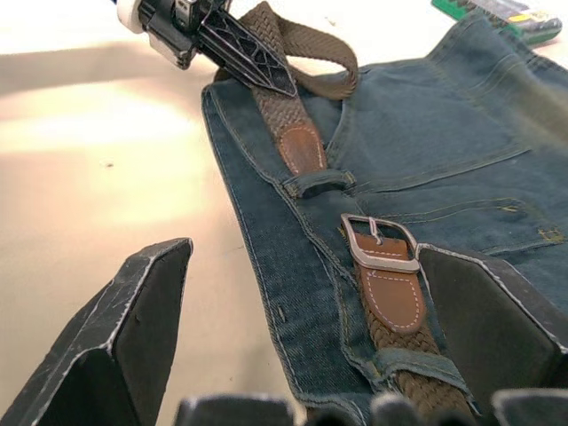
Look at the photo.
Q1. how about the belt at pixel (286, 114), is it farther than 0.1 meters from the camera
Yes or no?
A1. yes

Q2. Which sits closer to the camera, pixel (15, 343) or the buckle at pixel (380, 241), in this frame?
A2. Pretty sure it's pixel (15, 343).

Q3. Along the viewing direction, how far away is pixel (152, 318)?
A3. The camera is 0.072 meters from pixel (152, 318).

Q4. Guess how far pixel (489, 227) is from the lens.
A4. Roughly 0.220 meters.

